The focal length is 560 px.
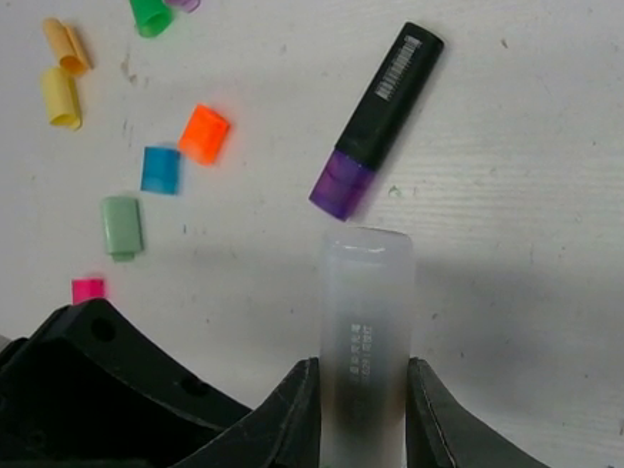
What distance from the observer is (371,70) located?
1.011 feet

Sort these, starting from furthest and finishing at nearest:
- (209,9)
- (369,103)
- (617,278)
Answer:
(209,9) → (369,103) → (617,278)

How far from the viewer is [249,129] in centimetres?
35.8

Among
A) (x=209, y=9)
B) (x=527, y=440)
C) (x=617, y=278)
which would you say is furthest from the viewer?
(x=209, y=9)

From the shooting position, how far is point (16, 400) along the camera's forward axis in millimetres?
156

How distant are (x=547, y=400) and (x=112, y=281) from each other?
0.322 m

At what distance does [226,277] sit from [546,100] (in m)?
0.217

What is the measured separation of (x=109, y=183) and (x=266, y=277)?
0.163 m

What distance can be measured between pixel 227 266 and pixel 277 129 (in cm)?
9.2

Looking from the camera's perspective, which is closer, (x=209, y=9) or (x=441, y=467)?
(x=441, y=467)

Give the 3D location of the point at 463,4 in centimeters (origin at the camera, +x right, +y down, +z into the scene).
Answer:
(7.5, -11.2, 27.9)

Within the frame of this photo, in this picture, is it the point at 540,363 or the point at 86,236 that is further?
the point at 86,236

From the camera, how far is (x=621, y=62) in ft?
0.774

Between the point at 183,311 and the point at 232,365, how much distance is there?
55 mm

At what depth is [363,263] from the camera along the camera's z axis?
133 millimetres

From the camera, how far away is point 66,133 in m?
0.468

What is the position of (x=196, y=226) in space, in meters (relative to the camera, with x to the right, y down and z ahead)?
(-0.076, -0.004, 0.384)

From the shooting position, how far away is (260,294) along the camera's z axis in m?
0.351

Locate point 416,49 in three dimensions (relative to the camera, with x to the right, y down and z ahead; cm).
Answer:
(5.2, -9.1, 28.0)

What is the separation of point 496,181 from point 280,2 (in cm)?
17.3

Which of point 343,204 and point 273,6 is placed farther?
point 273,6

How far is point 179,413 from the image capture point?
0.165 meters

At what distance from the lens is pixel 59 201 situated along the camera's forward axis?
1.555 feet
